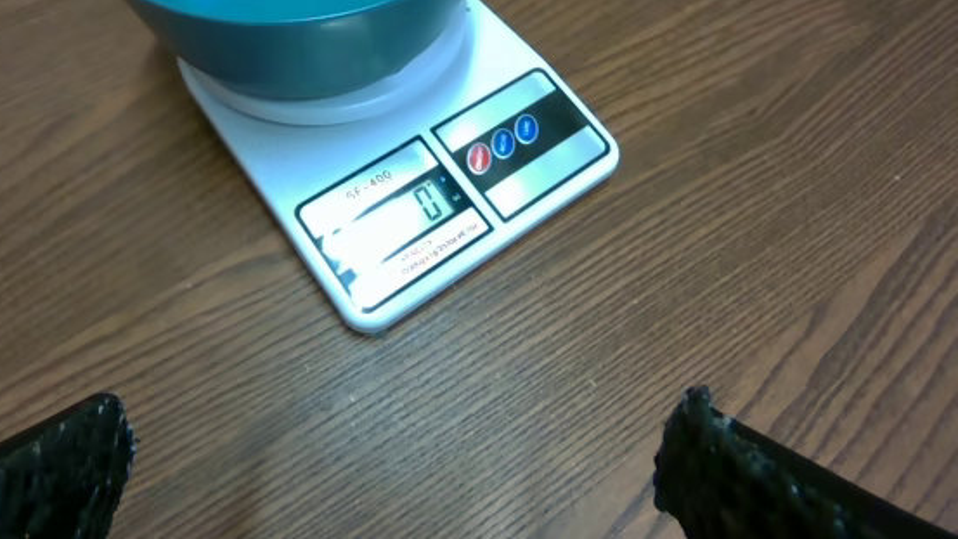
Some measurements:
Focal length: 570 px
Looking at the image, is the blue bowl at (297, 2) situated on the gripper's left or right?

left

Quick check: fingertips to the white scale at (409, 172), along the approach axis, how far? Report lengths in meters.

0.164

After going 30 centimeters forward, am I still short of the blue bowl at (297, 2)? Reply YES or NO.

NO

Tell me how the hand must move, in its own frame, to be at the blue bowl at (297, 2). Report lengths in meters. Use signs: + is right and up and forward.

[-0.052, 0.051, 0.218]

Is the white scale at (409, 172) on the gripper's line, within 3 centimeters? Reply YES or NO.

YES

